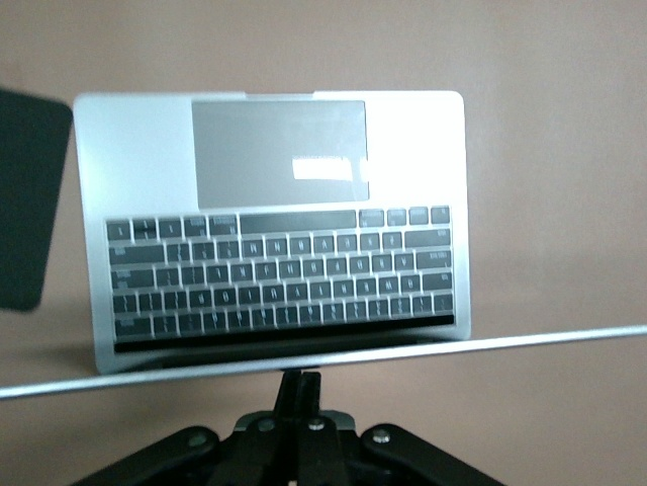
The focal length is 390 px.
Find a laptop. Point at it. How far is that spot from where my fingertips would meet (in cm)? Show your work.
Where the fingertips would meet: pixel (302, 395), depth ≈ 16.4 cm
Laptop: pixel (261, 227), depth ≈ 31.0 cm
Forward = object depth - fingertip depth = 31.0 - 16.4 = 14.6 cm
Right of the fingertips ≈ -4.1 cm
Down from the fingertips ≈ -7.8 cm
Total distance = √(forward² + right² + down²) = √(14.6² + (-4.1)² + (-7.8)²) = 17.1 cm
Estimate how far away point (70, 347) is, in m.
0.299
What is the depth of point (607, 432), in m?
0.365
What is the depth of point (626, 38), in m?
0.350
